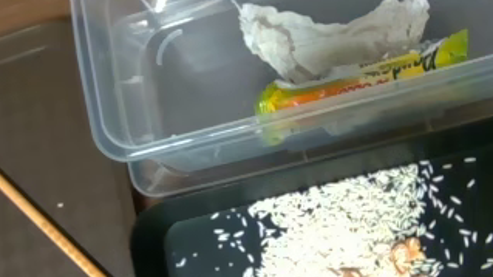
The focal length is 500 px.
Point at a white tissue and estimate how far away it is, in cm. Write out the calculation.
Pixel: (302, 47)
Edge pixels: (248, 47), (427, 16)
Apparent size = √((427 - 248)² + (47 - 16)²) = 182 px
True size ≈ 11.7 cm
Distance from the camera = focal length × true size / apparent size = 500 × 11.7 / 182 = 32.1 cm
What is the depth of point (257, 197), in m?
0.34
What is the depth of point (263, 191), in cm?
33.8
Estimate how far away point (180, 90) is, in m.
0.37
